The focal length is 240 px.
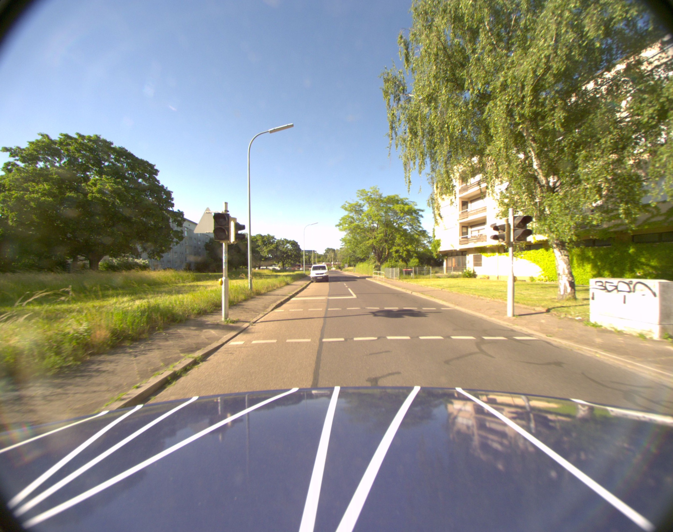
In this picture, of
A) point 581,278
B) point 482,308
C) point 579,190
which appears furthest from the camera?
point 581,278

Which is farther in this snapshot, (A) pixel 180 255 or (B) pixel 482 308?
(A) pixel 180 255

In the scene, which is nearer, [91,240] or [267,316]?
[267,316]

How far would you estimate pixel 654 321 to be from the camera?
463cm

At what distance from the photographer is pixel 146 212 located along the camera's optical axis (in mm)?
24612

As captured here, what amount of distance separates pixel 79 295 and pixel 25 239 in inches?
693

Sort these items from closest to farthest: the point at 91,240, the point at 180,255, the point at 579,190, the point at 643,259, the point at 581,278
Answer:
1. the point at 579,190
2. the point at 643,259
3. the point at 581,278
4. the point at 91,240
5. the point at 180,255

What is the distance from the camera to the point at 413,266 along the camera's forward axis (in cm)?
3211

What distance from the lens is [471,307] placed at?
9485 millimetres

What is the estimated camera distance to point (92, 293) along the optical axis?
11790 millimetres

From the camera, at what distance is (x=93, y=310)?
7343 mm

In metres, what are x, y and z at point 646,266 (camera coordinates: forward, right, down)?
(13.07, 17.08, -0.13)

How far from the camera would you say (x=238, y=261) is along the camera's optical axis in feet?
204

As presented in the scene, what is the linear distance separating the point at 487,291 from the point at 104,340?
15454 mm

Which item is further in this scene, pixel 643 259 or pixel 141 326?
pixel 643 259

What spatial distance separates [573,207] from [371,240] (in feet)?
95.2

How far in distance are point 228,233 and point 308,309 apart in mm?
4179

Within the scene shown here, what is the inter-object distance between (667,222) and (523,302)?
31.9 feet

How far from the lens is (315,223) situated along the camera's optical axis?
3957 cm

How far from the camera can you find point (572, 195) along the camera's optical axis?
7.65 metres

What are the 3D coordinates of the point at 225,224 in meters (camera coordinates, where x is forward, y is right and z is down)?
(6.27, -2.97, -1.16)

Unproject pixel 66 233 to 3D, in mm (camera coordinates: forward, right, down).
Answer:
(23868, -27437, -3580)

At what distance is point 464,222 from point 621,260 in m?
12.8
